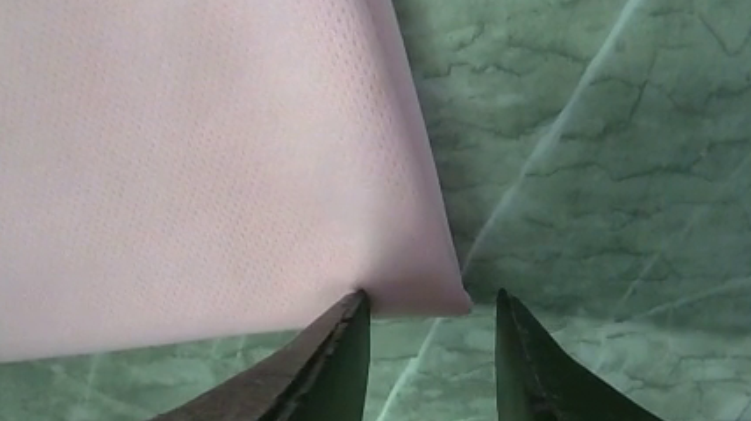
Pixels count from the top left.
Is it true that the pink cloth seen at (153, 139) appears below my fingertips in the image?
no
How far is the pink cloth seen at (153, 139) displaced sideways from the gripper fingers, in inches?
left 2.2
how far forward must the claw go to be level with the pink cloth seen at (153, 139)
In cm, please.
2.0
